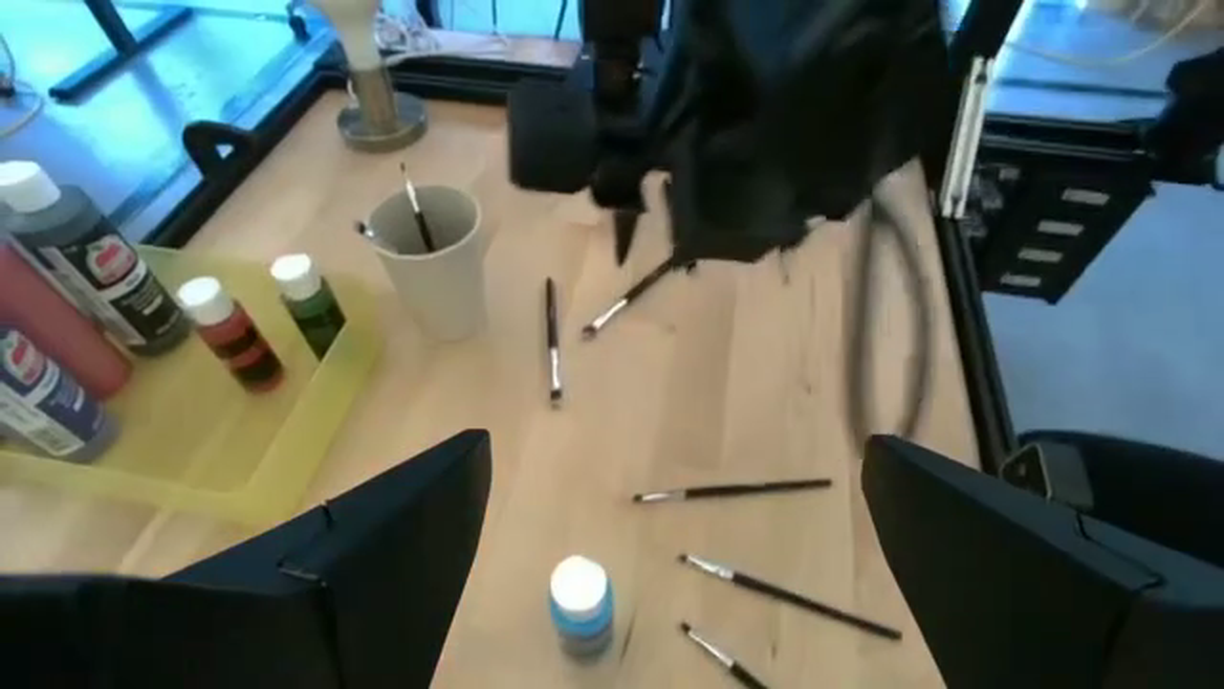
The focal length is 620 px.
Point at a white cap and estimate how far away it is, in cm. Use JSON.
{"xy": [27, 188], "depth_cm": 38.9}
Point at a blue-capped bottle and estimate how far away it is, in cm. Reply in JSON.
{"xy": [580, 586], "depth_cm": 29.6}
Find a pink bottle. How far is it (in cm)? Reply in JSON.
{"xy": [35, 309], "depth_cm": 41.2}
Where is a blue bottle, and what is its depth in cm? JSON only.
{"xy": [58, 422], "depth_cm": 41.1}
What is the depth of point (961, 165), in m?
0.616
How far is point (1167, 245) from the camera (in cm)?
194.0
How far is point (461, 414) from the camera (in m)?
0.473
